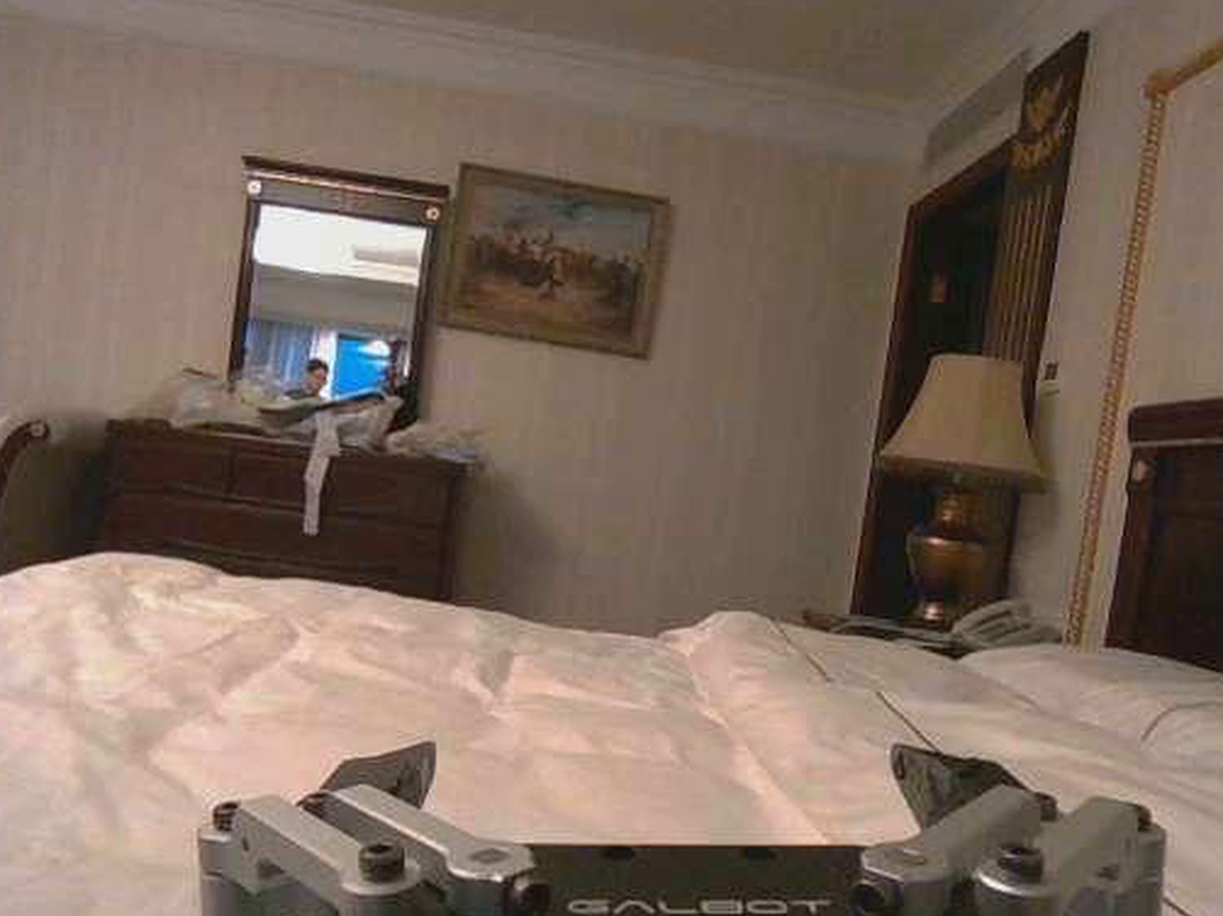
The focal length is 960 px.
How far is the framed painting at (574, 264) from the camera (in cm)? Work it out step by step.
True span ≈ 82.1 cm
Endpoints: (450, 243), (659, 279)
Span in pixels = √((659 − 450)² + (279 − 243)²) = 212 px
Depth = focal length × true span / span in pixels = 960 × 82.1 / 212 = 371.8 cm
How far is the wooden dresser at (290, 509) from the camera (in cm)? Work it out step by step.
True span ≈ 114.3 cm
Endpoints: (107, 485), (453, 531)
Span in pixels = √((453 − 107)² + (531 − 485)²) = 349 px
Depth = focal length × true span / span in pixels = 960 × 114.3 / 349 = 314.4 cm
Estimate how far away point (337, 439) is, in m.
3.212
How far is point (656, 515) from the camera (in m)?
3.836
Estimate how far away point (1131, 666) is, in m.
1.689
